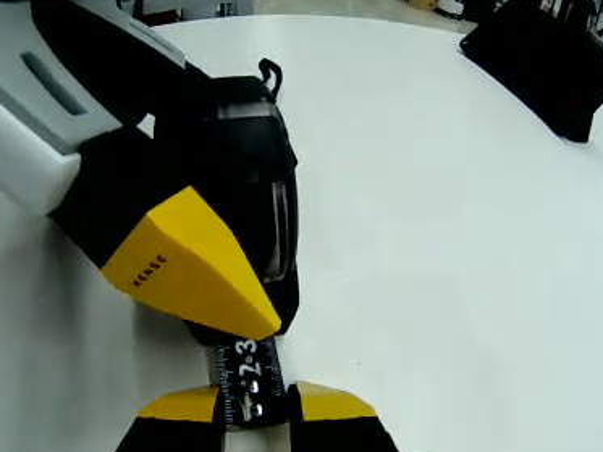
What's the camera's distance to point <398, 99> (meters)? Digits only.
0.289

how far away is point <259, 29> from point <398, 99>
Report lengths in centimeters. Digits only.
21.8

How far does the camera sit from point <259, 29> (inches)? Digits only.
15.3

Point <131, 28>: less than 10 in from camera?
Yep

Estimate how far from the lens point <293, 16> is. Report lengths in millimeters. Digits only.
438

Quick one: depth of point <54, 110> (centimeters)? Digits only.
6.3

